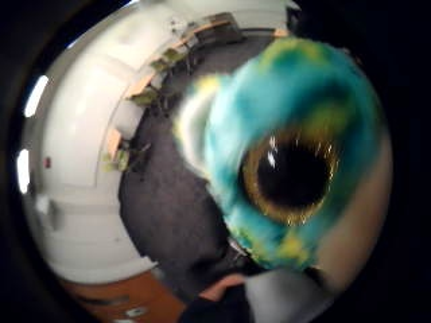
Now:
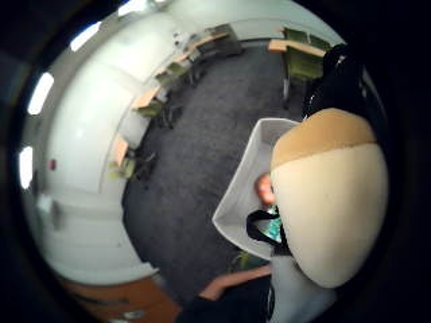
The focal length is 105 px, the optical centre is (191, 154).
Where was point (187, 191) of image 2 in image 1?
[184, 183]
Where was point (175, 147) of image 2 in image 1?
[171, 137]
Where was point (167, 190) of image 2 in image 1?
[163, 181]
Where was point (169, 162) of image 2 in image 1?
[165, 152]
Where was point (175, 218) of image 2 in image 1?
[172, 210]
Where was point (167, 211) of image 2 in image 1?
[164, 203]
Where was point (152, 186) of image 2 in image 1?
[148, 178]
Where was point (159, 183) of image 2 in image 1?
[155, 175]
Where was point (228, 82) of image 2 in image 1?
[227, 69]
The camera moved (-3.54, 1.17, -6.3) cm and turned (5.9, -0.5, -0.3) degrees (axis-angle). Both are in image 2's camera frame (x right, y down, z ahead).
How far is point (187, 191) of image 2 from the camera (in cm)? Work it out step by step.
Same point in image 1: (184, 183)
Lens distortion: small
Without the rotation = (184, 183) rotated by (-5.9, 0.5, 0.3) degrees = (185, 195)
Parallax in y = 195 − 191 = 4 px, too small to triangulate
Depth by eye ≈ 125.3 cm
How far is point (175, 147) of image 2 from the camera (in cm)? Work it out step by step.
Same point in image 1: (171, 137)
Lens distortion: small
Without the rotation = (171, 137) rotated by (-5.9, 0.5, 0.3) degrees = (172, 148)
Parallax in x = 172 − 175 = -3 px, too small to triangulate
Depth by eye ≈ 162.3 cm
